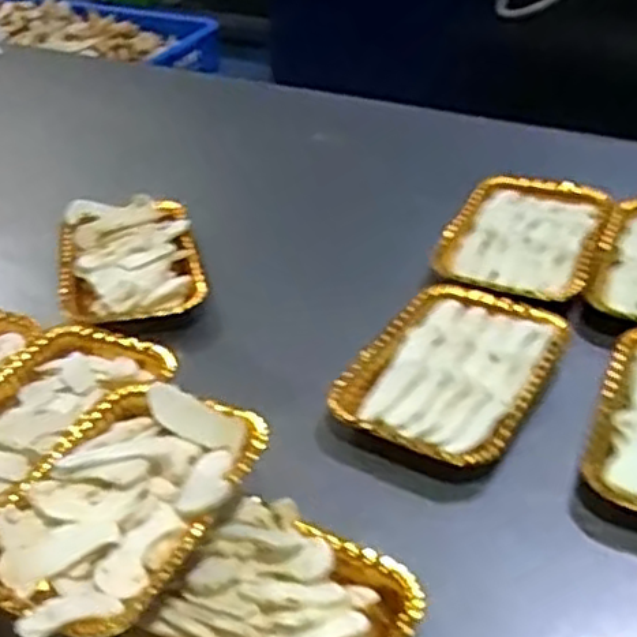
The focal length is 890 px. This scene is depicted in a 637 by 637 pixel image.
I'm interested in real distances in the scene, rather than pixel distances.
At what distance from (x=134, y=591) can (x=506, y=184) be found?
1.920 feet

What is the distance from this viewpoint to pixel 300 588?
0.490m

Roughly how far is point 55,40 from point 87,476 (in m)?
1.213

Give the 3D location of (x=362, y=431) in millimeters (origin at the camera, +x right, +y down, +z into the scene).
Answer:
(28, 77, 609)

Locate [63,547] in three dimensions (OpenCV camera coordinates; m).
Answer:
(-0.141, 0.128, 0.476)

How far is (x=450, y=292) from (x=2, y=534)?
41.3 centimetres

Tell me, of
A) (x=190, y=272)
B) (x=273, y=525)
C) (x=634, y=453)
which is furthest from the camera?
(x=190, y=272)

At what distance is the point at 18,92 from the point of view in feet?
4.017

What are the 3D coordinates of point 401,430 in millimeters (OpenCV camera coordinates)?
(54, 75, 607)

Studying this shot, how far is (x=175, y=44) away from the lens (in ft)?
5.249

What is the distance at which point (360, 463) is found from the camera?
61.1cm

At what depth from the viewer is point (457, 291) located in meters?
0.750

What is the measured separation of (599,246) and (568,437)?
0.246 m

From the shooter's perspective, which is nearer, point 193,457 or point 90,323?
point 193,457

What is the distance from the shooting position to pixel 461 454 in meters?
0.590

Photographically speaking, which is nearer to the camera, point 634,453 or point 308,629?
point 308,629

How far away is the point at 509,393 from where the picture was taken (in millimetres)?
647

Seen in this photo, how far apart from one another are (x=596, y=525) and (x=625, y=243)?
12.68 inches

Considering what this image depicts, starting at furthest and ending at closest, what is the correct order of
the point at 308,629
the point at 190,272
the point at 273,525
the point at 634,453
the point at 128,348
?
the point at 190,272
the point at 128,348
the point at 634,453
the point at 273,525
the point at 308,629

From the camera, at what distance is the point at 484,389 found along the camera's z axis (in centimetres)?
63.8

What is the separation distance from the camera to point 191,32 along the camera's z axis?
1.614m

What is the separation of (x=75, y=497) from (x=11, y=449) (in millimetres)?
88

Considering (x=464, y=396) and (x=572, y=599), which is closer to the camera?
(x=572, y=599)
